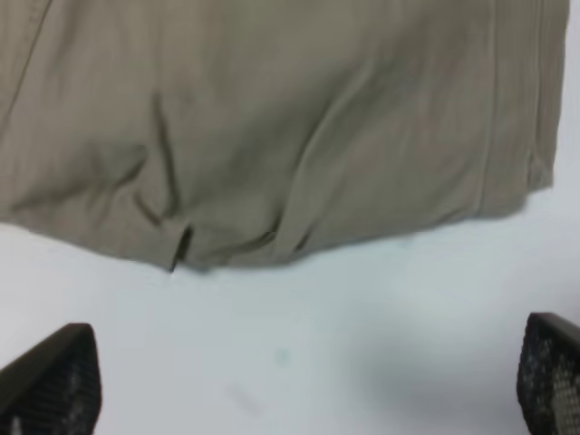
Figure out whether pixel (72, 239) or pixel (191, 415) is nearer the camera.
pixel (72, 239)
How far away from the viewer does pixel (299, 144) sit? Measure in cm. Round it. Just the number.
27
Compute the depth of pixel (232, 117) in camera coordinates. Measure in cm. Round it. Just the number.
26
what is distance between pixel (72, 239) and pixel (427, 87)
Measure in cm. Round it. Just the number.
19
If I'm looking through this camera, how far away is pixel (427, 87)? Measure in cm. Round it. Just the number.
26
What's the camera's distance to pixel (343, 142)? Measure in cm. Round it. Just the number.
27
